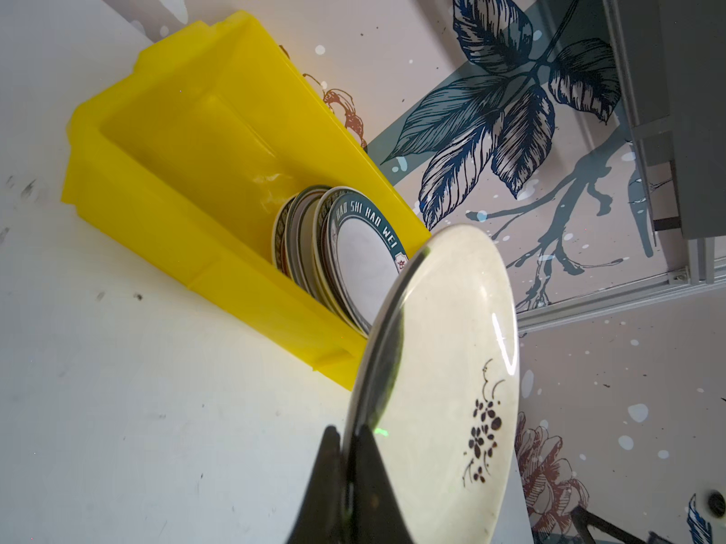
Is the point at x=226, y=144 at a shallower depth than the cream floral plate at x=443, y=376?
no
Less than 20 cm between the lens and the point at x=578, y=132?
no
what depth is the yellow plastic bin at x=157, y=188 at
The yellow plastic bin at x=157, y=188 has a depth from the camera of 17.4 cm.
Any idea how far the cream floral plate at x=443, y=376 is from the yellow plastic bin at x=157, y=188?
In the real scene, the cream floral plate at x=443, y=376 and the yellow plastic bin at x=157, y=188 are separated by 18.9 cm, point to point.
